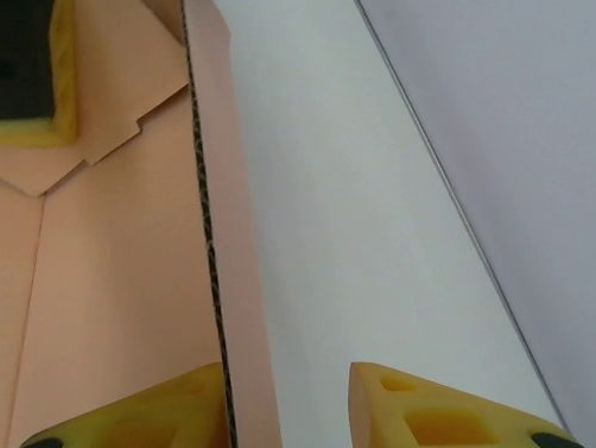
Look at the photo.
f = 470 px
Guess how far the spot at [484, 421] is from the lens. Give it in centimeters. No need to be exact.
7 cm, roughly.
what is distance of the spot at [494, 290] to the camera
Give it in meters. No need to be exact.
About 0.51 m.
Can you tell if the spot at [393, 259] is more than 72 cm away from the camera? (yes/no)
no
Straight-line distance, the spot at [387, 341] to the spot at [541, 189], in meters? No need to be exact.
My estimate is 0.22 m.
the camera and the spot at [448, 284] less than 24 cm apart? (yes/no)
no
